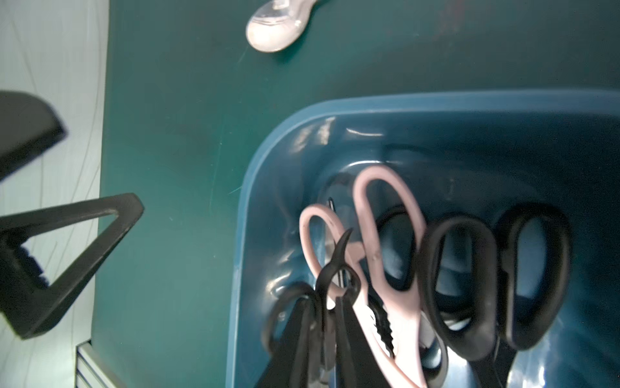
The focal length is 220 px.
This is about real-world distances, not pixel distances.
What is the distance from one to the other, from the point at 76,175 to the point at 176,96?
21.0 cm

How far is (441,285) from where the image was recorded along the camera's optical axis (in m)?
0.122

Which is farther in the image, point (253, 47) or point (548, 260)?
point (253, 47)

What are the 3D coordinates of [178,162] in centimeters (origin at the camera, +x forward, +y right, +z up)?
(22.9, -14.0, 2.9)

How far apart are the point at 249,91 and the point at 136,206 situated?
0.387ft

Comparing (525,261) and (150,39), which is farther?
(150,39)

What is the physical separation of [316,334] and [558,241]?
0.392 ft

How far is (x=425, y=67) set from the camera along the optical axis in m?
0.131

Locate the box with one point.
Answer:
[436,99]

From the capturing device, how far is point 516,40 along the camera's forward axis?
4.45 inches

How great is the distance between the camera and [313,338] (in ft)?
0.237

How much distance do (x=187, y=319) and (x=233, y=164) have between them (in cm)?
16.3

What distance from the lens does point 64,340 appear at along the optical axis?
1.049ft

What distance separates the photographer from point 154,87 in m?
0.247

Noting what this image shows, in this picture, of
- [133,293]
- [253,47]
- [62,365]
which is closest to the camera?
[253,47]

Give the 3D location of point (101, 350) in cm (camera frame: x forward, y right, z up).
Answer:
(31.1, -30.0, -21.2)

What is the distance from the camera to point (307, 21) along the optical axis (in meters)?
0.162

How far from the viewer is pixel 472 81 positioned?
0.121m
